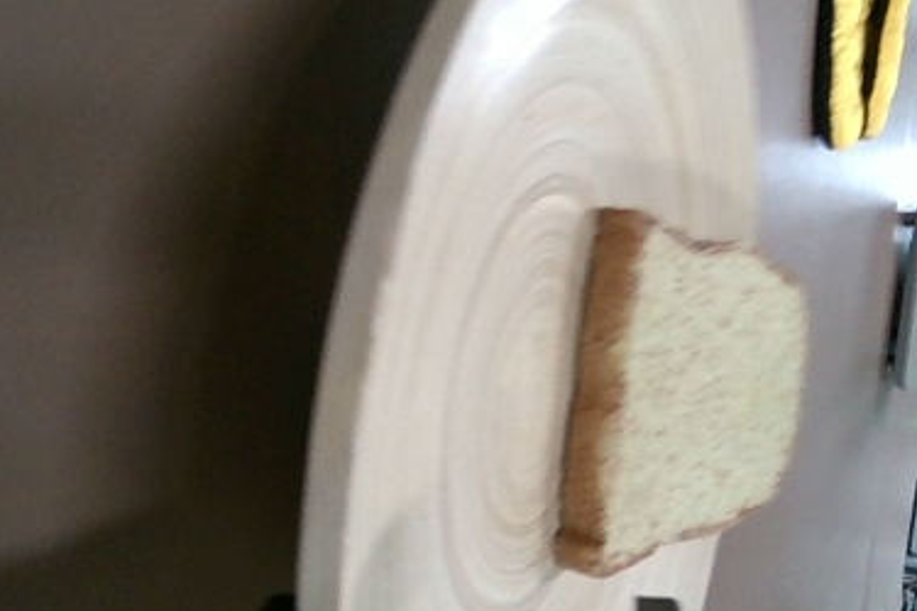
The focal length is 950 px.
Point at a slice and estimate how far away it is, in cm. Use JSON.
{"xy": [690, 362], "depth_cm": 32.7}
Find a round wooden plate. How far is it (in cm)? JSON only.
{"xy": [578, 81], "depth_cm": 25.7}
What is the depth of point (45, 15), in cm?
15.6
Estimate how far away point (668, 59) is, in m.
0.304
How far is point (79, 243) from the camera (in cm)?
16.8
